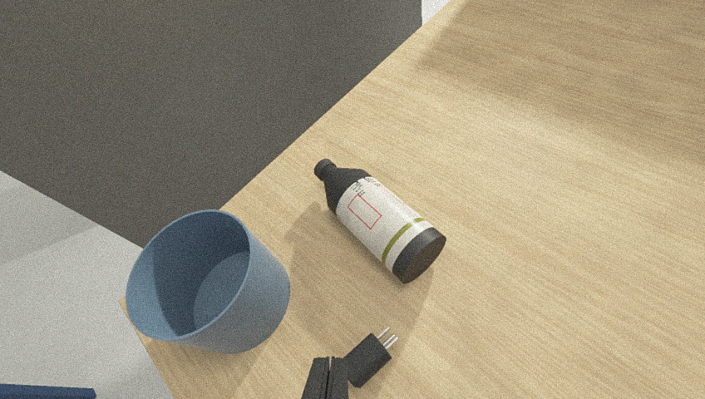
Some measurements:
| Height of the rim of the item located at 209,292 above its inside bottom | 10.4 cm |
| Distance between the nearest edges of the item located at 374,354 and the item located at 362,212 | 4.7 cm |
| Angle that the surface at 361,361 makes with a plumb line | 90° |
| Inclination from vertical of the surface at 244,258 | 90° |
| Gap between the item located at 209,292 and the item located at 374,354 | 9.2 cm |
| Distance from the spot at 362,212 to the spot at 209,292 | 22.8 cm |
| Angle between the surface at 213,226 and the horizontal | 89° |
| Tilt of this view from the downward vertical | 34° |
